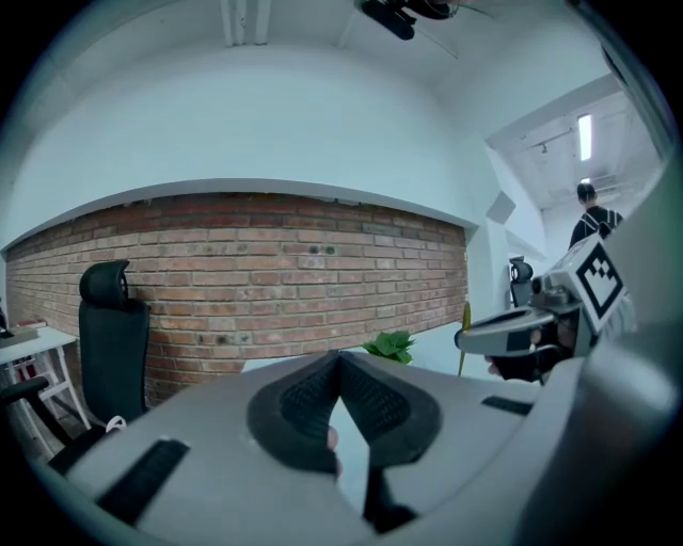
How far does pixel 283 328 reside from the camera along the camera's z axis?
0.60 m

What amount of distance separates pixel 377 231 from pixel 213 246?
72.2 centimetres

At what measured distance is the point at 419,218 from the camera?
0.88 meters

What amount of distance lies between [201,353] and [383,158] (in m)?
1.14

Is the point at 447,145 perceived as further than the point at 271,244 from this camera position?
Yes

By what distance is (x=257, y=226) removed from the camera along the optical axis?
1.921 feet

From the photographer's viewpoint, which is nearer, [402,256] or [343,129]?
[343,129]

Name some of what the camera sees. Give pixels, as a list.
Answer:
- spoon (466, 316)

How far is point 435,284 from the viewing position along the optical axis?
2.945 ft

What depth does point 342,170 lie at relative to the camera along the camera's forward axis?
1.866ft

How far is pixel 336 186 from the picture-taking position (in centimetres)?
56.1

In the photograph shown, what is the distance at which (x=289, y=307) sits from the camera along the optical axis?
0.61 m

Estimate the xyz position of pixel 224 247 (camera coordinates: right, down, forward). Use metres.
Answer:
(-0.452, -0.096, 0.538)

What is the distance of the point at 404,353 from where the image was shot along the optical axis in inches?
14.59

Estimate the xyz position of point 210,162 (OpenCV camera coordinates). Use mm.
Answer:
(-459, -387, 404)

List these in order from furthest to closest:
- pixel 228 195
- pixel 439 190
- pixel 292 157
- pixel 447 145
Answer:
pixel 447 145, pixel 439 190, pixel 228 195, pixel 292 157

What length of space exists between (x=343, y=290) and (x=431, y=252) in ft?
2.01

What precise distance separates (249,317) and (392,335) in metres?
0.51
